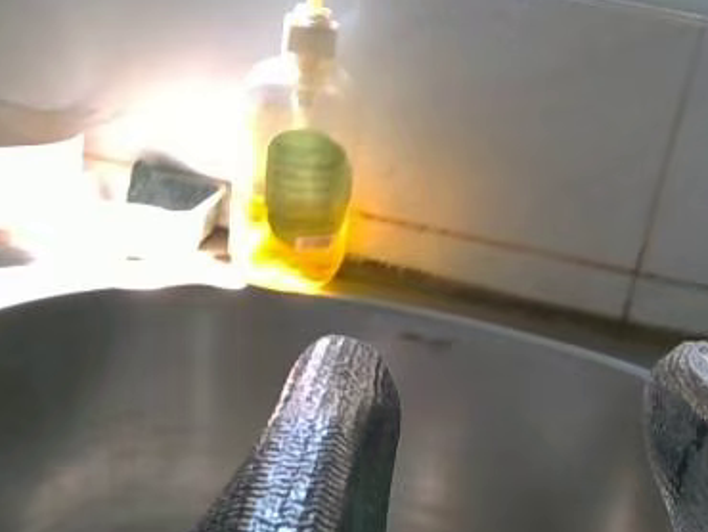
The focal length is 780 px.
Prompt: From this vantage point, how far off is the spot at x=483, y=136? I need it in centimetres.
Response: It's 48.8 centimetres away.

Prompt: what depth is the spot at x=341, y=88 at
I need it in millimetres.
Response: It's about 463 millimetres away.

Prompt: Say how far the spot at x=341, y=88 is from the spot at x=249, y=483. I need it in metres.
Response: It's about 0.413 metres.

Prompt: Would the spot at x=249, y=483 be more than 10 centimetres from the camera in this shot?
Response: nope

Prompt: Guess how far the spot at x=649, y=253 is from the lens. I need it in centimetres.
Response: Roughly 47.6 centimetres from the viewpoint.

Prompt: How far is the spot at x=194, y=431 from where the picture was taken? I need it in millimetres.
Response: The depth is 474 millimetres.

